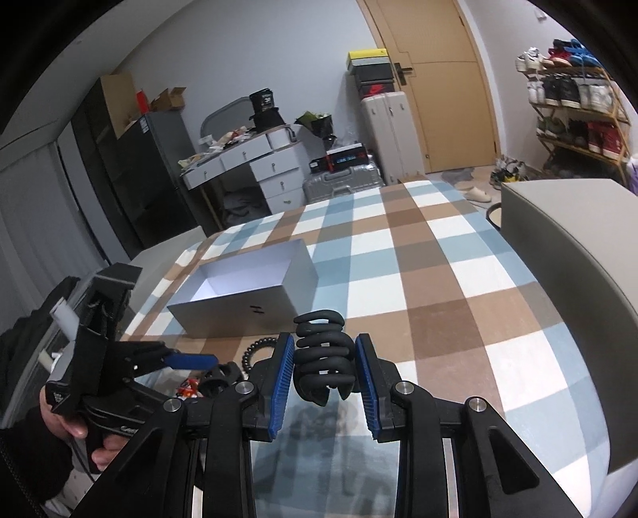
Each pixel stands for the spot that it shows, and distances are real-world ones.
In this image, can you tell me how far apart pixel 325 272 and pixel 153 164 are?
212.5 cm

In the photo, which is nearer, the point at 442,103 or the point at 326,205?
the point at 326,205

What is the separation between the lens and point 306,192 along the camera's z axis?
1.47 m

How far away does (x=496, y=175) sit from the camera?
4.288 feet

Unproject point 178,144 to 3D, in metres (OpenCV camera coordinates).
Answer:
(-1.336, -1.195, 1.697)

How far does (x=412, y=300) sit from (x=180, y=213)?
216.7 centimetres

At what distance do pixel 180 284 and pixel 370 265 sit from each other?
16.65 inches

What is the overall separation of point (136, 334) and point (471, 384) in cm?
54.2

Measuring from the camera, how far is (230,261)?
1.108ft

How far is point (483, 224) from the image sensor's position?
0.32m

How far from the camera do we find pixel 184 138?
1.77m

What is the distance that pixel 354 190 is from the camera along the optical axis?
140.5cm

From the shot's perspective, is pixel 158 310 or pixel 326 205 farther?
pixel 326 205

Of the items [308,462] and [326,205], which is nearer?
[308,462]

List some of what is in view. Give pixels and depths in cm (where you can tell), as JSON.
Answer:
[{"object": "grey cabinet", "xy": [578, 239]}, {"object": "checked tablecloth", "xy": [438, 287], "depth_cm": 25.1}]

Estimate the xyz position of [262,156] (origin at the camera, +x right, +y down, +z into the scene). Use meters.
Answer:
(-0.446, -0.851, 1.560)

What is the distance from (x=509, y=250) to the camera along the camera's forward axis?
9.94 inches

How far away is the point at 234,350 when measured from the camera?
0.27 m
